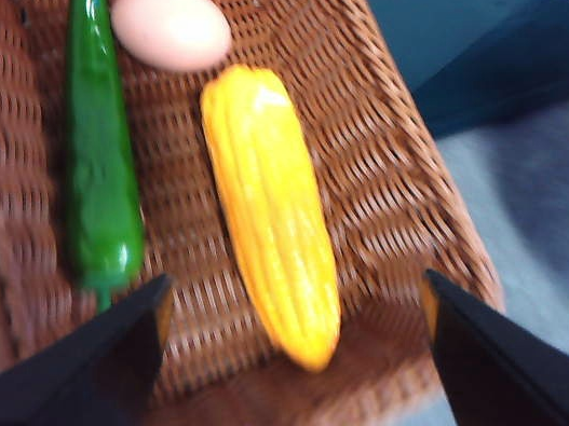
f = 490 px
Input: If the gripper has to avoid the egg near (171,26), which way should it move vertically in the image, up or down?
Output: Down.
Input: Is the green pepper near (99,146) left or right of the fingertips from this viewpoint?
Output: Left.
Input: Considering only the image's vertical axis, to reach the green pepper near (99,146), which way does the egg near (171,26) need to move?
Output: Down.
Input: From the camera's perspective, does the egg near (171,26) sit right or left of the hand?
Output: Left.
